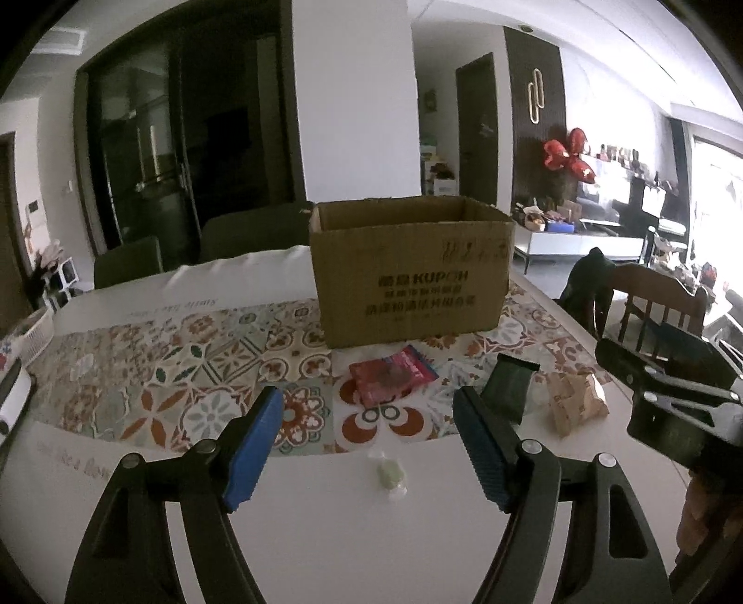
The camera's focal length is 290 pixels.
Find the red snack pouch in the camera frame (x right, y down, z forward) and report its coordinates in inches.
0.8, 2.5, 11.0
